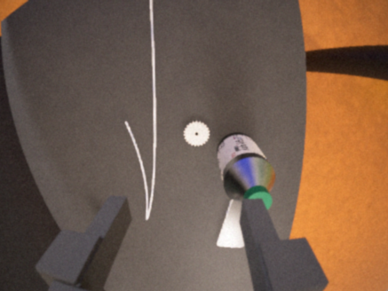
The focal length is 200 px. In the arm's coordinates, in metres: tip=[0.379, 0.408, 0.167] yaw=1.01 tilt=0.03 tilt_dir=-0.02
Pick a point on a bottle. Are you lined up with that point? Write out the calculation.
Bottle: at (244, 168)
Where the gripper would land: (194, 118)
Gap right in the picture ≈ 0.060 m
Gap up in the picture ≈ -0.032 m
Picture right, in the arm's axes = (cos(yaw), sin(yaw)) = (cos(1.01), sin(1.01)) = (0.532, 0.847)
Picture up, in the arm's axes = (-sin(yaw), cos(yaw)) = (-0.847, 0.532)
Move = gap right · picture right + gap up · picture up = 0.060 · (0.532, 0.847) + (-0.032) · (-0.847, 0.532) = (0.059, 0.034) m
Goal = tip + move = (0.379, 0.408) + (0.059, 0.034) = (0.438, 0.442) m
Distance to move = √(0.059² + 0.034²) = 0.068 m
Lined up (within 0.02 m)? 0.068 ≥ 0.02, so no
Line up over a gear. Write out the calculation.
Gear: at (198, 136)
Where the gripper would land: (194, 118)
Gap right in the picture ≈ 0.007 m
Gap up in the picture ≈ -0.028 m
Picture right, in the arm's axes = (cos(yaw), sin(yaw)) = (cos(1.01), sin(1.01)) = (0.532, 0.847)
Picture up, in the arm's axes = (-sin(yaw), cos(yaw)) = (-0.847, 0.532)
Move = gap right · picture right + gap up · picture up = 0.007 · (0.532, 0.847) + (-0.028) · (-0.847, 0.532) = (0.027, -0.009) m
Goal = tip + move = (0.379, 0.408) + (0.027, -0.009) = (0.406, 0.399) m
Distance to move = √(0.027² + (-0.009)²) = 0.028 m
Lined up before moving (within 0.02 m)? 0.028 ≥ 0.02, so no
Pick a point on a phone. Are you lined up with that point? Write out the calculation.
Phone: at (231, 227)
Where the gripper would land: (194, 118)
Gap right in the picture ≈ 0.078 m
Gap up in the picture ≈ -0.227 m
Picture right, in the arm's axes = (cos(yaw), sin(yaw)) = (cos(1.01), sin(1.01)) = (0.532, 0.847)
Picture up, in the arm's axes = (-sin(yaw), cos(yaw)) = (-0.847, 0.532)
Move = gap right · picture right + gap up · picture up = 0.078 · (0.532, 0.847) + (-0.227) · (-0.847, 0.532) = (0.234, -0.055) m
Goal = tip + move = (0.379, 0.408) + (0.234, -0.055) = (0.613, 0.353) m
Distance to move = √(0.234² + (-0.055)²) = 0.240 m
Lined up (within 0.02 m)? 0.240 ≥ 0.02, so no
